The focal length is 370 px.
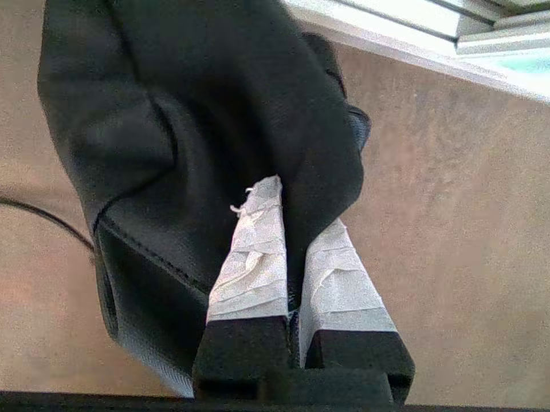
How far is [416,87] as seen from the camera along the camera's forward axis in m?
0.732

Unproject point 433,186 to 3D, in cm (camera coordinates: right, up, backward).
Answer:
(34.4, 4.3, -82.6)

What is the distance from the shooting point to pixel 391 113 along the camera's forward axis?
717mm

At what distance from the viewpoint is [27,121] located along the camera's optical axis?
0.431 metres

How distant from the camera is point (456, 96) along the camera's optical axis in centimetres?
78.0

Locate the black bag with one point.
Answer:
(205, 131)

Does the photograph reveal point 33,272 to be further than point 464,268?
No

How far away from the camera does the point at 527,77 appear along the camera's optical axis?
2.237 ft

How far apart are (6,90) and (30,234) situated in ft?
0.584

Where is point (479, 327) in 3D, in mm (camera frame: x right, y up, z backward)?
(542, -323, -1009)

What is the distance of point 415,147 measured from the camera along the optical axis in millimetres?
771

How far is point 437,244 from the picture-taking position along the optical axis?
88.1 cm

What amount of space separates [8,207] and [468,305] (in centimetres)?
102.6

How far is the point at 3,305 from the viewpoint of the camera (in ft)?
1.514

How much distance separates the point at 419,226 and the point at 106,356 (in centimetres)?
66.7

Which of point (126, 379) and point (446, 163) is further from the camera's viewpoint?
point (446, 163)

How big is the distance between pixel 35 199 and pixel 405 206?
674 mm

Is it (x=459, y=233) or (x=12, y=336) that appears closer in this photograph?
(x=12, y=336)
